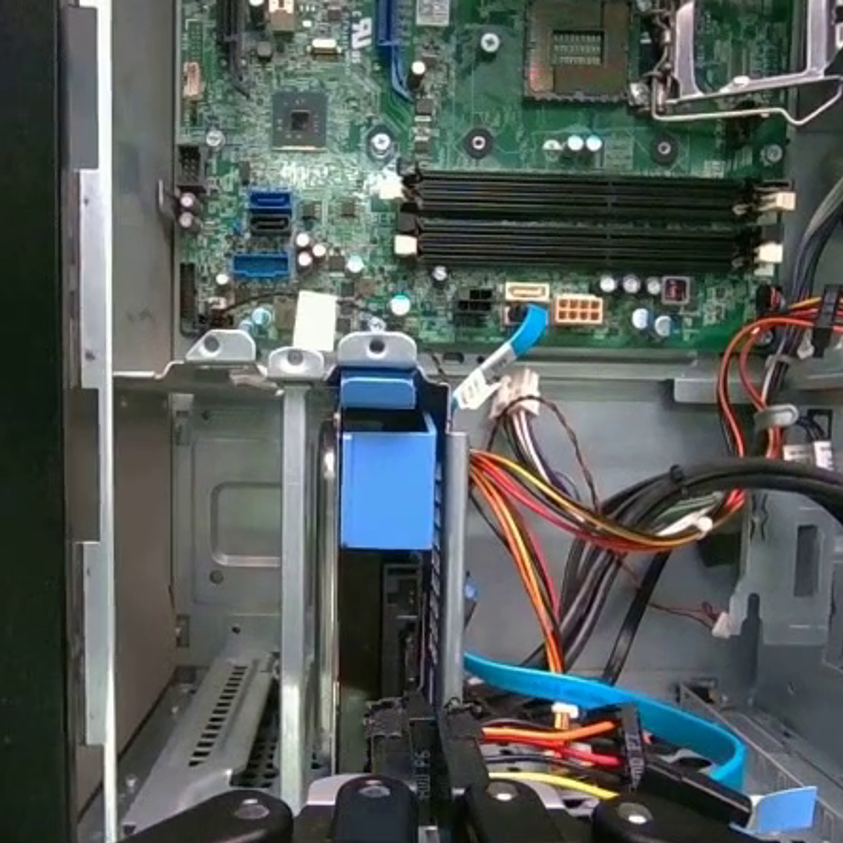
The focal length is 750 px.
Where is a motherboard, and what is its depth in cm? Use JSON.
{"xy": [442, 165], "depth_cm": 30.0}
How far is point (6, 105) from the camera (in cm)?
14.6
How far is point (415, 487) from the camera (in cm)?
16.8
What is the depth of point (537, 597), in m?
0.253
